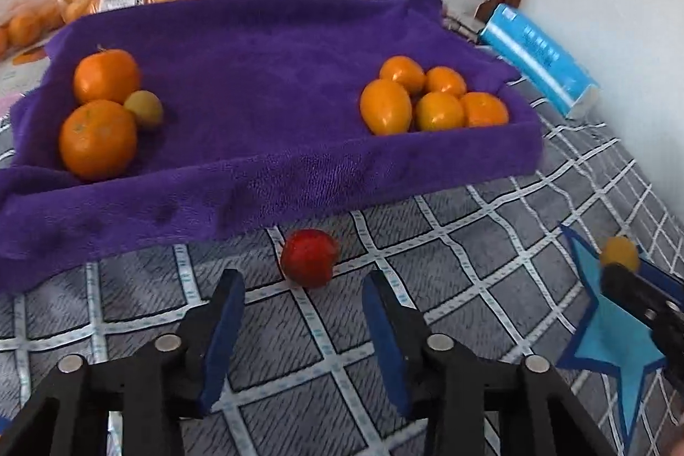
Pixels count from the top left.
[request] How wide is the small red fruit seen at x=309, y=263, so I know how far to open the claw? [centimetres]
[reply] Around 2.1 centimetres
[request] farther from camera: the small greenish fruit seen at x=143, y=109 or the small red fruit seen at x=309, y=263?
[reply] The small greenish fruit
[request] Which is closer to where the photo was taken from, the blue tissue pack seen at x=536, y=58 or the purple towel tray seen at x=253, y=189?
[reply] The purple towel tray
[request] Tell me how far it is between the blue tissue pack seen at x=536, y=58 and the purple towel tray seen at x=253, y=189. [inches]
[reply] Around 14.5 inches
